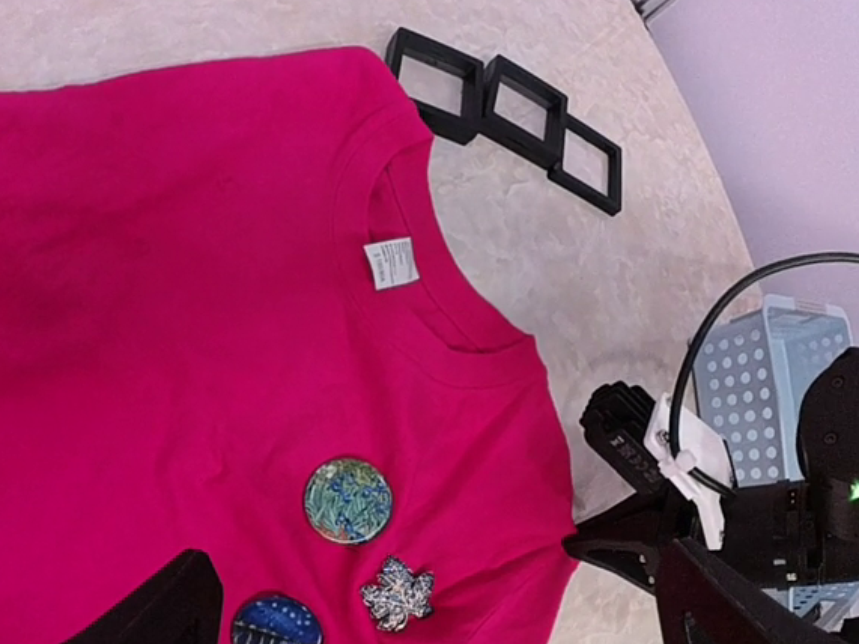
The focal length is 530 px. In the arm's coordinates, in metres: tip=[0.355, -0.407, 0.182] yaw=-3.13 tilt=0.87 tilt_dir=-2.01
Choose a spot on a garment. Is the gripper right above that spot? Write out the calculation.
Garment: at (176, 337)
Going straight down, the gripper lands at: (268, 518)
Gap right in the picture ≈ -0.051 m
Gap up in the picture ≈ 0.082 m
Picture right, in the arm's axes = (cos(yaw), sin(yaw)) = (cos(-3.13), sin(-3.13)) = (-1.000, -0.012)
Picture up, in the arm's axes = (-sin(yaw), cos(yaw)) = (0.012, -1.000)
Move = gap right · picture right + gap up · picture up = -0.051 · (-1.000, -0.012) + 0.082 · (0.012, -1.000) = (0.052, -0.081) m
New position = tip + move = (0.355, -0.407) + (0.052, -0.081) = (0.407, -0.488) m
Length of the move = √(0.052² + (-0.081)²) = 0.096 m
Lined up (within 0.02 m)? 0.096 ≥ 0.02, so no
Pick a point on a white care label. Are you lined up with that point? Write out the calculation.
White care label: at (390, 258)
Going straight down, the gripper lands at: (268, 518)
Gap right in the picture ≈ 0.052 m
Gap up in the picture ≈ 0.136 m
Picture right, in the arm's axes = (cos(yaw), sin(yaw)) = (cos(-3.13), sin(-3.13)) = (-1.000, -0.012)
Picture up, in the arm's axes = (-sin(yaw), cos(yaw)) = (0.012, -1.000)
Move = gap right · picture right + gap up · picture up = 0.052 · (-1.000, -0.012) + 0.136 · (0.012, -1.000) = (-0.050, -0.137) m
New position = tip + move = (0.355, -0.407) + (-0.050, -0.137) = (0.305, -0.544) m
Length of the move = √((-0.050)² + (-0.137)²) = 0.146 m
Lined up (within 0.02 m)? 0.146 ≥ 0.02, so no
